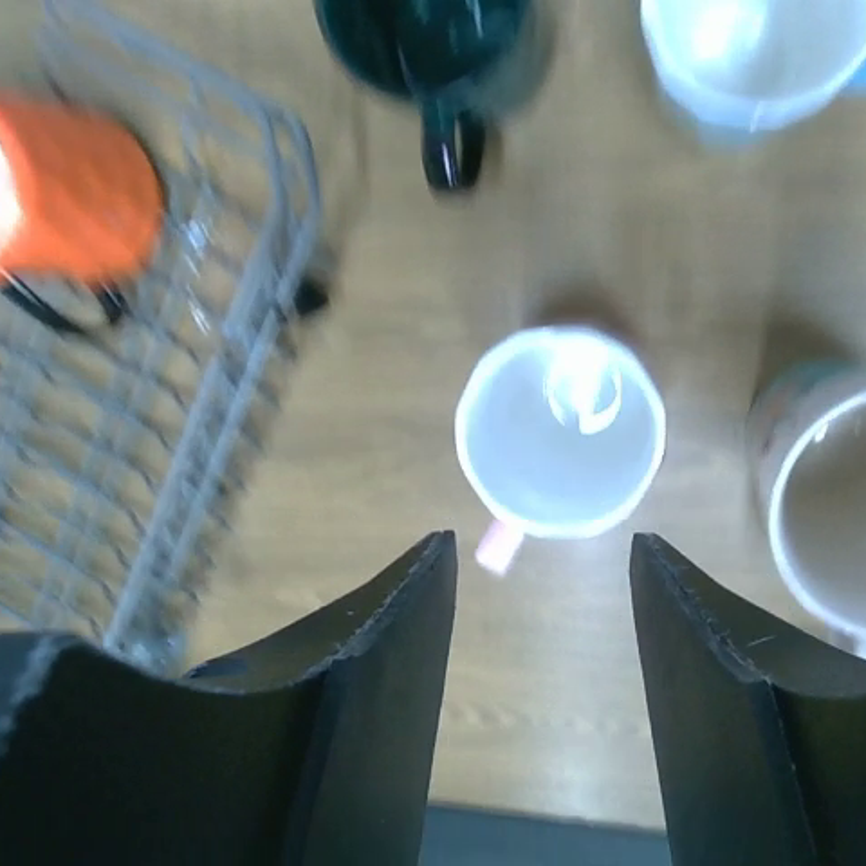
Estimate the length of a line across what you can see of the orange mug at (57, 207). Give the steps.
True size ≈ 8.5 cm
Edges: (54, 274), (63, 103)
Size in the image = √((63 − 54)² + (274 − 103)²) = 171 px
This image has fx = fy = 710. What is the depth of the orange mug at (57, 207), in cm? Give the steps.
Depth = focal length × true size ÷ size in the image = 710 × 8.5 ÷ 171 = 35.3 cm
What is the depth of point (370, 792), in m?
0.08
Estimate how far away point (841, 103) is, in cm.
33.5
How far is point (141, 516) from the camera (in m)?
0.45
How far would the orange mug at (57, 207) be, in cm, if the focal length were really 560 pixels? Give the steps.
Depth = focal length × true size ÷ size in the image = 560 × 8.5 ÷ 171 = 27.8 cm
